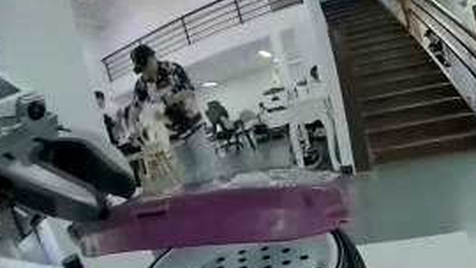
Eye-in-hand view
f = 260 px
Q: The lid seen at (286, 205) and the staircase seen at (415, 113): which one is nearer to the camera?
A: The lid is closer.
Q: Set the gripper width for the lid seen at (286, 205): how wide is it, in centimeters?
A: Maybe 4 cm.
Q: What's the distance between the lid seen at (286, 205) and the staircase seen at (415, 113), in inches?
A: Around 122 in, point to point.
